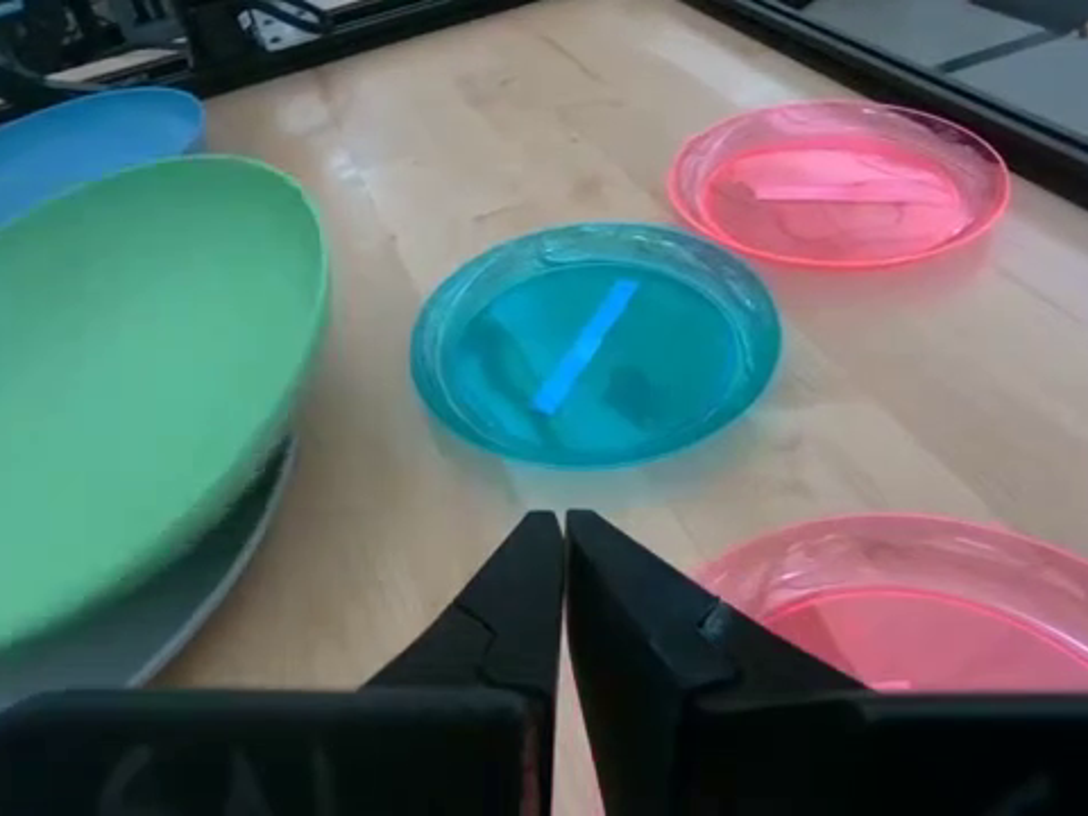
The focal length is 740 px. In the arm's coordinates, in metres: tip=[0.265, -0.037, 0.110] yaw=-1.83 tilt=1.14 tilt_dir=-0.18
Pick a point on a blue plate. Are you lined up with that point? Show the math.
Blue plate: at (597, 336)
Where the gripper would land, going straight down: (606, 806)
Error right in the picture ≈ 0.018 m
Error up in the picture ≈ 0.194 m
Picture right, in the arm's axes = (cos(yaw), sin(yaw)) = (cos(-1.83), sin(-1.83)) = (-0.256, -0.967)
Picture up, in the arm's axes = (-sin(yaw), cos(yaw)) = (0.967, -0.256)
Move = error right * picture right + error up * picture up = 0.018 * (-0.256, -0.967) + 0.194 * (0.967, -0.256) = (0.183, -0.067) m
Target = tip + move = (0.265, -0.037) + (0.183, -0.067) = (0.448, -0.104) m
Distance to move = sqrt(0.183^2 + (-0.067)^2) = 0.195 m
Lined up (within 0.02 m)? 0.195 >= 0.02, so no
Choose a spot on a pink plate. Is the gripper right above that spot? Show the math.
Pink plate: at (842, 184)
Where the gripper would land, going straight down: (606, 806)
Error right in the picture ≈ 0.156 m
Error up in the picture ≈ 0.293 m
Picture right, in the arm's axes = (cos(yaw), sin(yaw)) = (cos(-1.83), sin(-1.83)) = (-0.256, -0.967)
Picture up, in the arm's axes = (-sin(yaw), cos(yaw)) = (0.967, -0.256)
Move = error right * picture right + error up * picture up = 0.156 * (-0.256, -0.967) + 0.293 * (0.967, -0.256) = (0.243, -0.226) m
Target = tip + move = (0.265, -0.037) + (0.243, -0.226) = (0.508, -0.263) m
Distance to move = sqrt(0.243^2 + (-0.226)^2) = 0.332 m
Lined up (within 0.02 m)? 0.332 >= 0.02, so no
